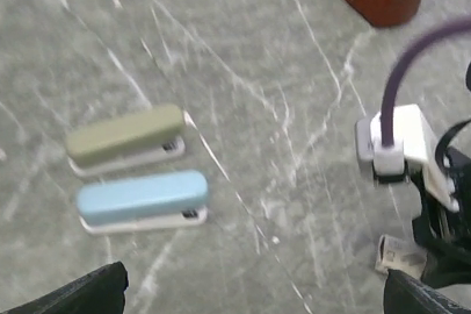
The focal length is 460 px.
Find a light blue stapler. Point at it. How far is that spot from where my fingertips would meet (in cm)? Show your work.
Where the fingertips would meet: pixel (253, 277), depth ≈ 14.9 cm
Light blue stapler: pixel (162, 201), depth ≈ 36.5 cm
Ahead = object depth − fingertip depth = 36.5 − 14.9 = 21.6 cm
Right of the fingertips ≈ -8.1 cm
Down from the fingertips ≈ -3.5 cm
Distance = √(ahead² + right² + down²) = √(21.6² + (-8.1)² + (-3.5)²) = 23.3 cm
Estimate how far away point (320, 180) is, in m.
0.474
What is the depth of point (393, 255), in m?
0.438
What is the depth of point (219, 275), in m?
0.393
